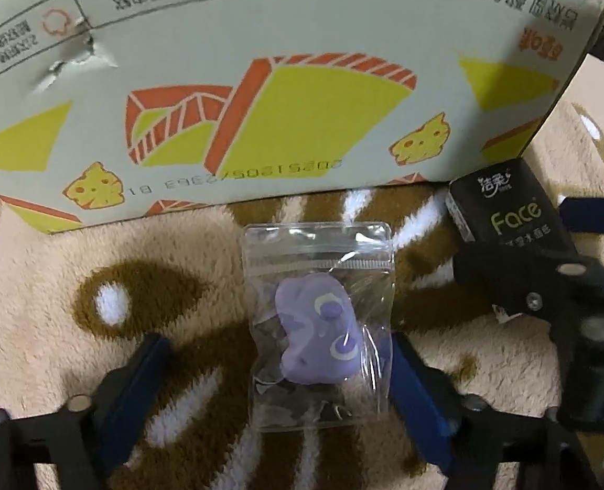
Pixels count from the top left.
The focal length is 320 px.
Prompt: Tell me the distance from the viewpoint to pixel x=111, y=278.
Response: about 12.1 centimetres

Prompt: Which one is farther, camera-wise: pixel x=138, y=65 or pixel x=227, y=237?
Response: pixel x=227, y=237

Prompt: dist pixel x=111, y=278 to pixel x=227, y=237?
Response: about 5.4 centimetres

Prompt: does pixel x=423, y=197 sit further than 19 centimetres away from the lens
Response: no

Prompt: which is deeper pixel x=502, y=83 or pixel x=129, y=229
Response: pixel x=129, y=229

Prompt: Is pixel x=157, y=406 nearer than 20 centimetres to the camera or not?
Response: yes

